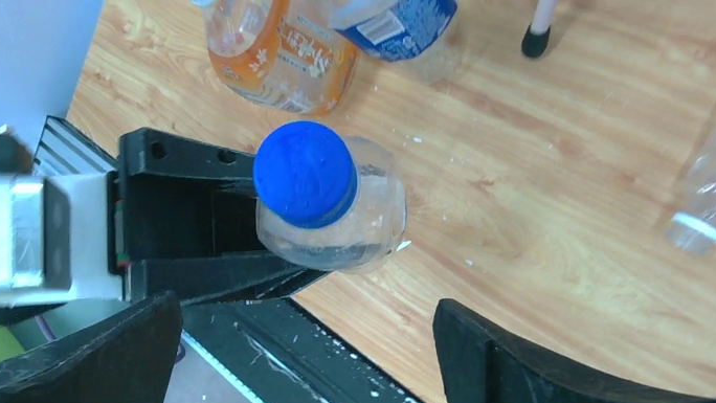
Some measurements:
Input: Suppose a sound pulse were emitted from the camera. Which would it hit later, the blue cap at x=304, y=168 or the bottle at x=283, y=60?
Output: The bottle
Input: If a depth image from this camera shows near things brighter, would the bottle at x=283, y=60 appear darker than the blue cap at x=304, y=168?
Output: Yes
